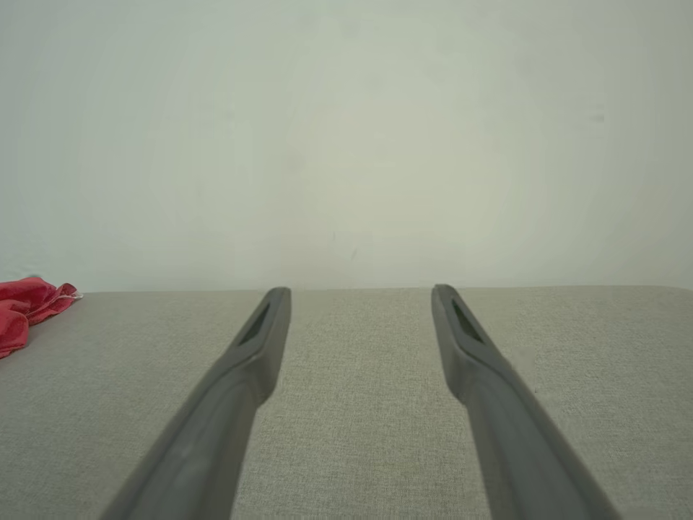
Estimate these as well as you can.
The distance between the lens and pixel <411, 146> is 558 millimeters.
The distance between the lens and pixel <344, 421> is 265 millimeters.
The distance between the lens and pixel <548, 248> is 561 millimeters.
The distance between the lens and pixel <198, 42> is 576 millimeters.
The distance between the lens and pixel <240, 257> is 684 millimeters.
